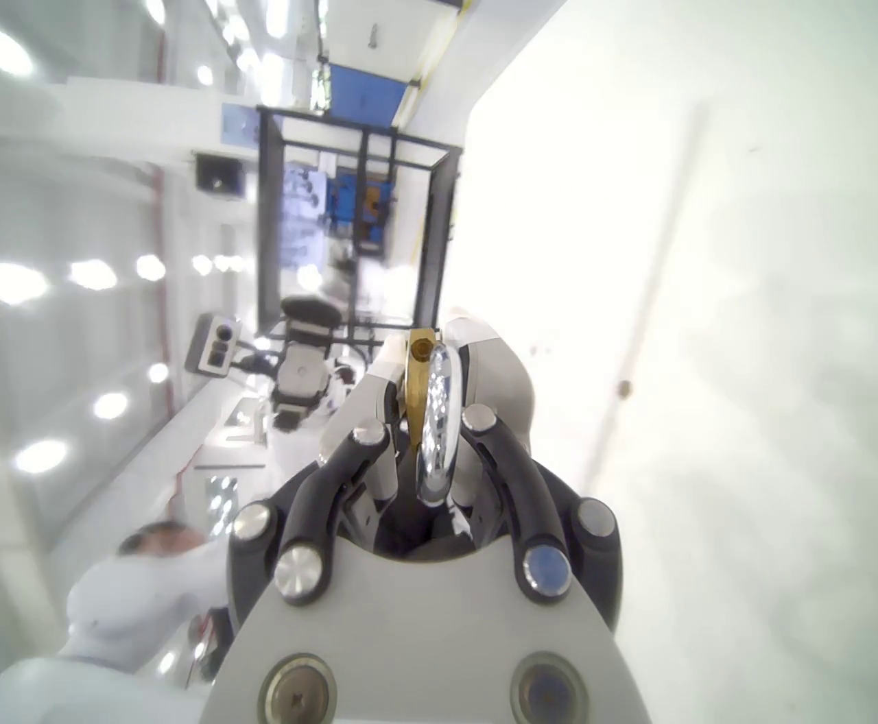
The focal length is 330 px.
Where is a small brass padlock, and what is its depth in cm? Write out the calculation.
Location: (415, 385)
Edge pixels: (408, 427), (424, 329)
Span in pixels = √((424 − 408)² + (427 − 329)²) = 99 px
True span ≈ 3.2 cm
Depth = focal length × true span / span in pixels = 330 × 3.2 / 99 = 10.7 cm
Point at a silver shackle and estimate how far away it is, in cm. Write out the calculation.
Location: (437, 425)
Edge pixels: (431, 506), (451, 344)
Span in pixels = √((451 − 431)² + (506 − 344)²) = 163 px
True span ≈ 4.6 cm
Depth = focal length × true span / span in pixels = 330 × 4.6 / 163 = 9.3 cm
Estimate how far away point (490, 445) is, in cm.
8.0
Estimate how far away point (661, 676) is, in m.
0.178
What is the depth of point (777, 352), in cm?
14.2
